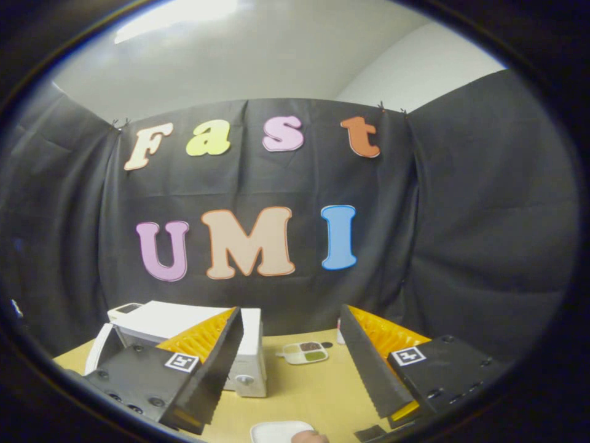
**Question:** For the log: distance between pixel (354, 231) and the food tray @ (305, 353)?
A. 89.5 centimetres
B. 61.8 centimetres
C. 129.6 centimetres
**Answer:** B

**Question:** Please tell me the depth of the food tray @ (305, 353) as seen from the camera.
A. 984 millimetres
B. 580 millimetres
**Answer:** B

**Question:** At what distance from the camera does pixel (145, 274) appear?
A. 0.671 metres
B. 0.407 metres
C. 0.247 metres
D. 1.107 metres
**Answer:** A

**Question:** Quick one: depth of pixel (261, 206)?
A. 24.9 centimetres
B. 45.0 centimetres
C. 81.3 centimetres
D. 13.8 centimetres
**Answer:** C

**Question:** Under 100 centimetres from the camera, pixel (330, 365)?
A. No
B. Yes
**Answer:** B

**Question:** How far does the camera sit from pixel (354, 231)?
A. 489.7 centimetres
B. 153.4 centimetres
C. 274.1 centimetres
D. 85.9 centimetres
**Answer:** D

